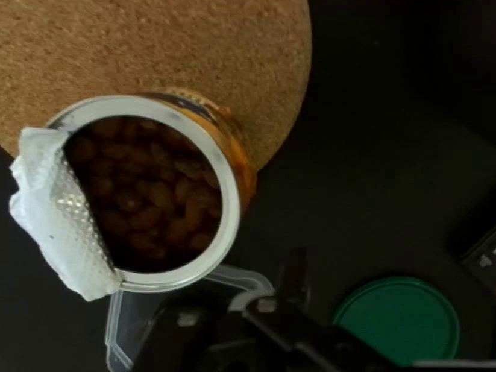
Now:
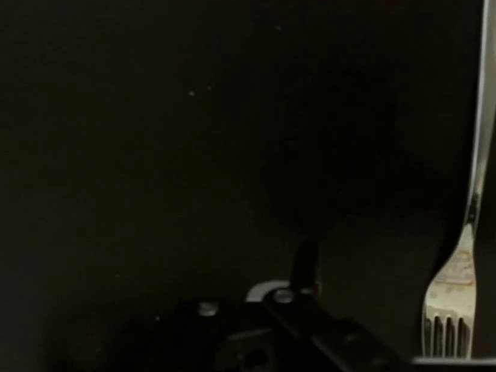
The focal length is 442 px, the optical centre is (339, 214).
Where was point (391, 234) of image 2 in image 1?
out of view
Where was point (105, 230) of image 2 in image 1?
out of view
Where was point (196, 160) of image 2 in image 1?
out of view
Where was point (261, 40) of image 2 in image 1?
out of view
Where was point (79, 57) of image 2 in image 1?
out of view
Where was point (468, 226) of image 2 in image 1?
out of view
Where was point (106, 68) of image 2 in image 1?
out of view
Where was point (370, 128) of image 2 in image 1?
out of view
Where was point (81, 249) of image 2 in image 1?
out of view
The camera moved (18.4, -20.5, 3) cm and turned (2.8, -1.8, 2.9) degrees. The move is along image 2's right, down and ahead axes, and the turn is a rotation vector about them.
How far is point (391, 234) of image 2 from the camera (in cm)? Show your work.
Match in image 1: out of view, so can't triangulate
Depth by eye ~ 18.2 cm
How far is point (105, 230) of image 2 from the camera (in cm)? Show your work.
Match in image 1: out of view, so can't triangulate
Depth by eye ~ 17.7 cm
